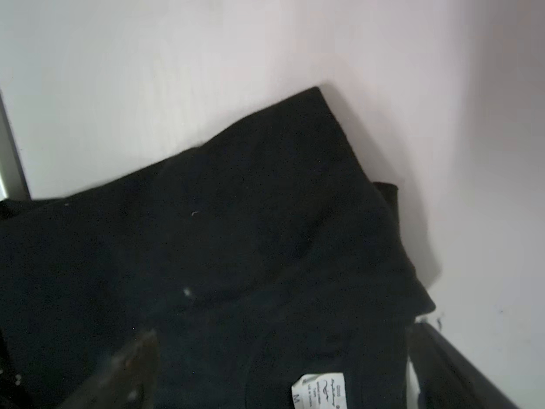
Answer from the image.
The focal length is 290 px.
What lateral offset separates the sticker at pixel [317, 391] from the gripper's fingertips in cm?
Right by 1.7 cm.
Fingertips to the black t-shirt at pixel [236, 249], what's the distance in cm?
6.0 cm.
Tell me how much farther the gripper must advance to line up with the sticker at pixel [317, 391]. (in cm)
3.6 cm.
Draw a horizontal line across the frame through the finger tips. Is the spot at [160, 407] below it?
Yes.
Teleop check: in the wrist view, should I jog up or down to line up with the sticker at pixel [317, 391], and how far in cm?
Down by 9.5 cm.
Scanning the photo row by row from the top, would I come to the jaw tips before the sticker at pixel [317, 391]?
Yes.
